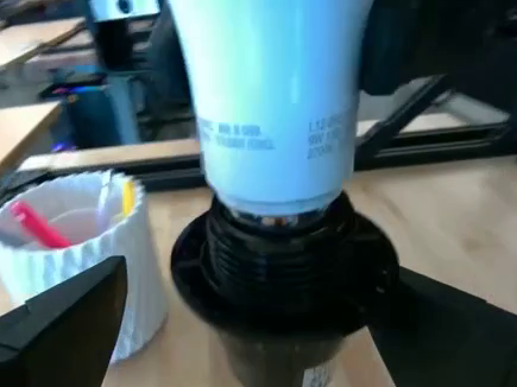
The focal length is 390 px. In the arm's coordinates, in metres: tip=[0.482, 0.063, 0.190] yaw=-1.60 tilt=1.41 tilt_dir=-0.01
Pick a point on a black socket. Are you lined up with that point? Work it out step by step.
Black socket: at (281, 268)
Where the gripper would land if lowered vertically: below the image
Gap right in the image ≈ 0.007 m
Gap up in the image ≈ -0.025 m (measured in the arm's xy plane; from this camera angle, the point appears above the landing spot)
Image right, in the arm's axes = (cos(yaw), sin(yaw)) = (cos(-1.60), sin(-1.60)) = (-0.029, -1.000)
Image up, in the arm's axes = (-sin(yaw), cos(yaw)) = (1.000, -0.029)
Move = gap right · image right + gap up · image up = 0.007 · (-0.029, -1.000) + (-0.025) · (1.000, -0.029) = (-0.025, -0.006) m
Goal = tip + move = (0.482, 0.063) + (-0.025, -0.006) = (0.457, 0.057) m
Length of the move = √((-0.025)² + (-0.006)²) = 0.026 m
Lined up (within 0.02 m)? 0.026 ≥ 0.02, so no
